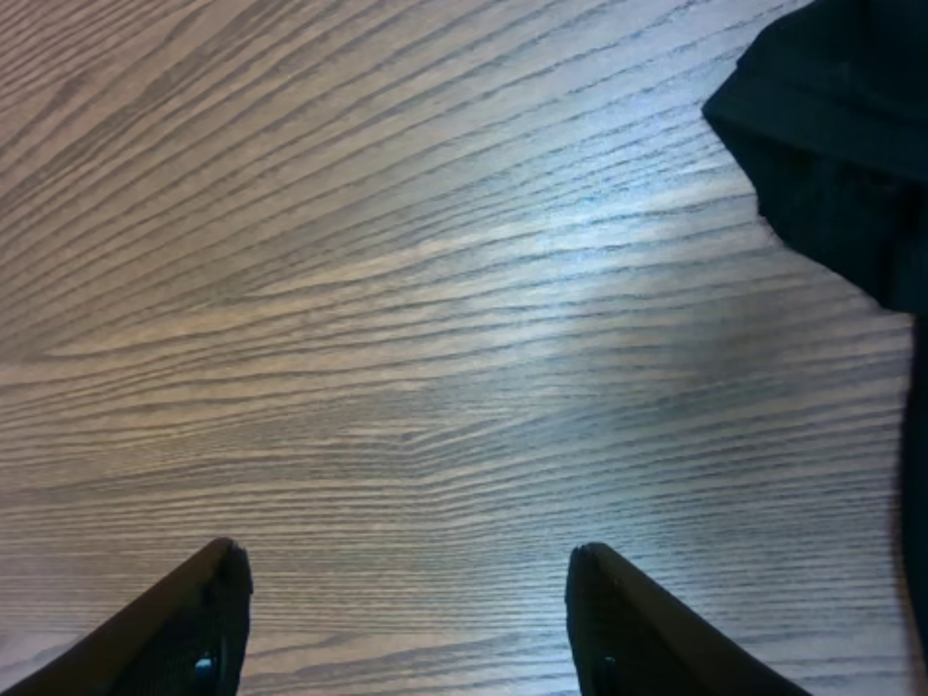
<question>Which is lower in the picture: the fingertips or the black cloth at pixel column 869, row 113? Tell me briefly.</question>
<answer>In the picture, the fingertips appear lower than the black cloth at pixel column 869, row 113.</answer>
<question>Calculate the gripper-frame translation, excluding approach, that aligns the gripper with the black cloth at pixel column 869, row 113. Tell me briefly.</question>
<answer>4.8 inches right and 2.3 inches up, then it's aligned.</answer>
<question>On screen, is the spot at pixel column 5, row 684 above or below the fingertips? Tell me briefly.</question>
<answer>In the photo, the spot at pixel column 5, row 684 is below the fingertips.</answer>
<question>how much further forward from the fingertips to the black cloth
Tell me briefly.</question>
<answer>Around 4.2 inches to go.</answer>
